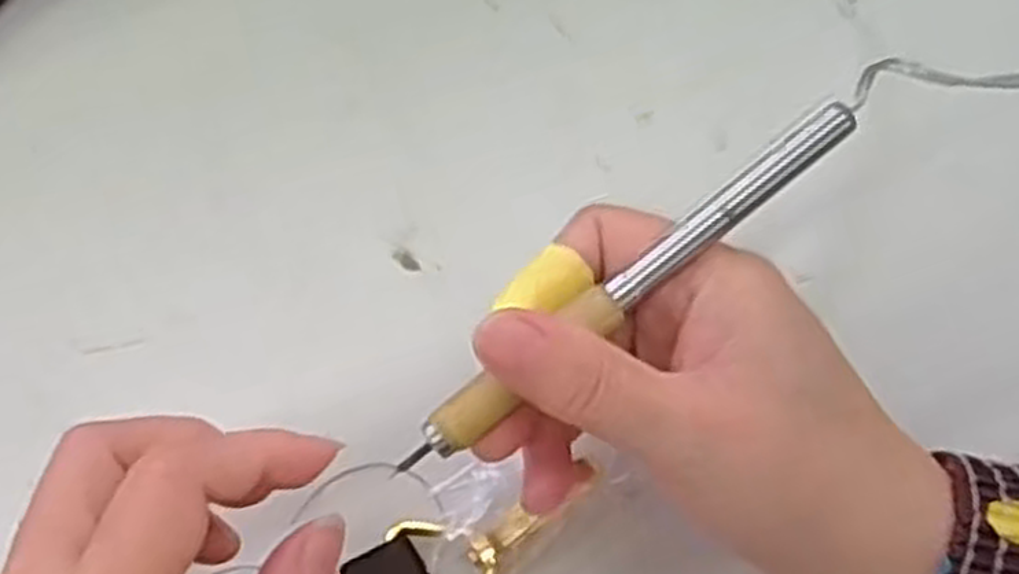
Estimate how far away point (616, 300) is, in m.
0.244
